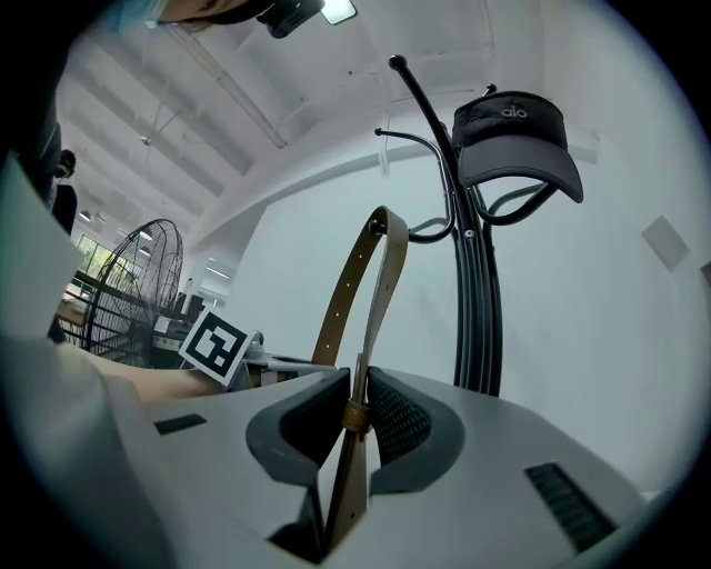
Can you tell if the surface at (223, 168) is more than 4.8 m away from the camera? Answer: Nope.
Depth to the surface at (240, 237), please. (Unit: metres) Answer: 1.783 m.
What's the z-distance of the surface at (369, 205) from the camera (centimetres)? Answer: 71.4 cm.
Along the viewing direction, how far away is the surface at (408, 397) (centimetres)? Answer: 6.8 cm.
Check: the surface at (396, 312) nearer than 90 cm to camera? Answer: Yep.
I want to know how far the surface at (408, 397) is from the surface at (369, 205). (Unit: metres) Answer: 0.767 m.
